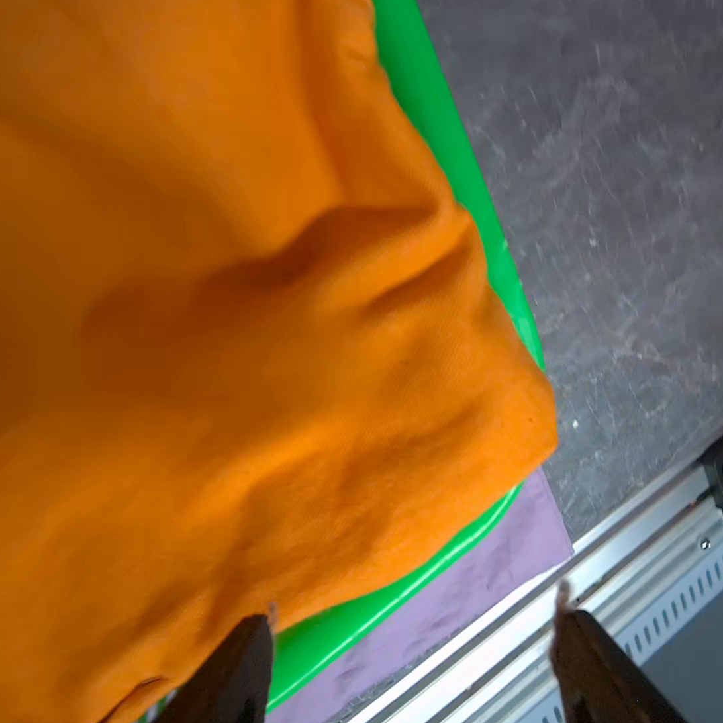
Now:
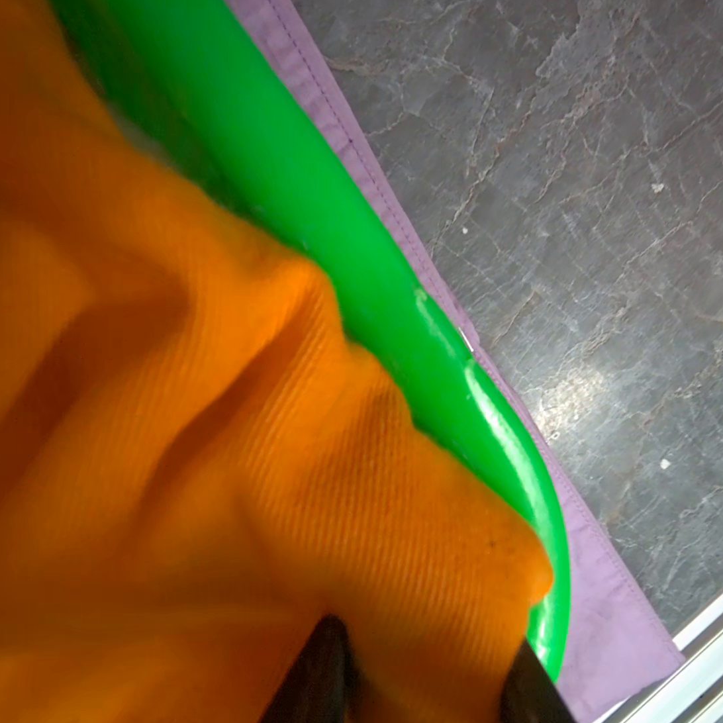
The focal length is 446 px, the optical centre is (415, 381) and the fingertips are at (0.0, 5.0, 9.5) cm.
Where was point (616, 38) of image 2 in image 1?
[580, 145]
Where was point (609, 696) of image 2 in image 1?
[526, 570]
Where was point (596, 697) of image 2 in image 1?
[518, 569]
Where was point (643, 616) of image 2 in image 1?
[553, 515]
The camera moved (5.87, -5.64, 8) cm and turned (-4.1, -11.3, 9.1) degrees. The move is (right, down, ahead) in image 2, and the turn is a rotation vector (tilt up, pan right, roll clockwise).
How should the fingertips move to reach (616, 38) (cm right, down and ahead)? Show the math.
In image 1: (580, 145)
Lens distortion: small, but non-square pixels can throw off triangulation
Depth by eye ~ 19.7 cm
Right of the camera ~ 8.9 cm
Down from the camera ~ -14.2 cm
From the fingertips = (right, down, depth) - fingertips = (8.9, -14.2, 19.7) - (0.0, 5.0, 9.5) = (8.9, -19.2, 10.2) cm
If I closed now, would that point be between the fingertips? no
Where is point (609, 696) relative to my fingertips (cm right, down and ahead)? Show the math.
In image 1: (526, 570)
Lens distortion: small
With the camera's turn undone = (526, 570) rotated by (4.1, 11.3, -9.1) degrees = (649, 519)
Shift in y = 519 - 696 = -177 px
Pixels from centre = 519 - 381 = 138 px
Depth = (focal length * move down - pixels from centre * move ahead) / shift = (446 * (-5.64) - 138 * 8) / (-177) = (-2515.44 - 1104) / (-177) = -3619.44 / (-177) = 20.4 cm
Right of the camera ~ 8.9 cm
Down from the camera ~ 13.5 cm
From the fingertips = (right, down, depth) - fingertips = (8.9, 13.5, 20.4) - (0.0, 5.0, 9.5) = (8.9, 8.5, 10.9) cm
If I closed now, would that point be between the fingertips? no
